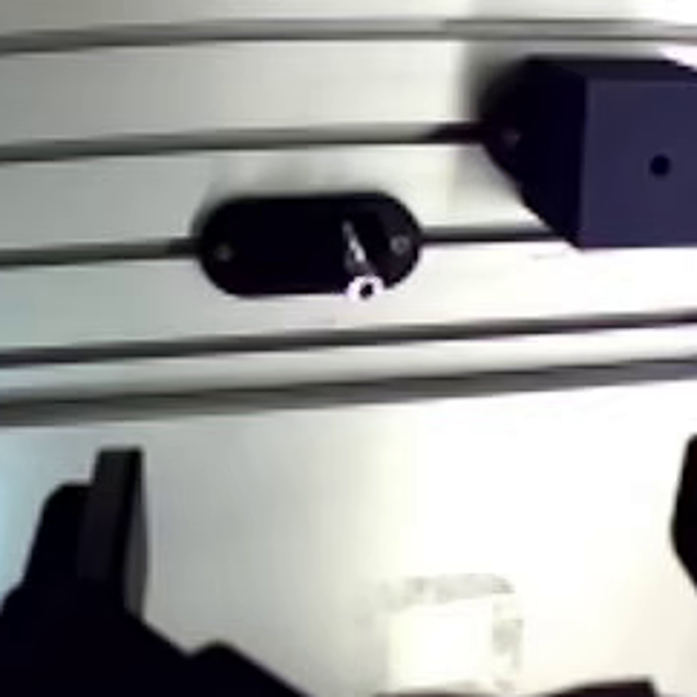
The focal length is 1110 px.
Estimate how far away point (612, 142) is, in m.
0.436
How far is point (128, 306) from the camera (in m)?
0.520
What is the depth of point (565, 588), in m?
0.599
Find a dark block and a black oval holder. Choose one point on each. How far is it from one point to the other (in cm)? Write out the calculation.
Dark block: at (623, 151), depth: about 43.7 cm
Black oval holder: at (303, 246), depth: about 49.9 cm
Difference in the image plane: about 13.6 cm
Depth difference = 49.9 - 43.7 = 6.2 cm
Straight-line distance = sqrt(difference in the image plane^2 + depth difference^2) = sqrt(13.6^2 + 6.2^2) = 14.9 cm
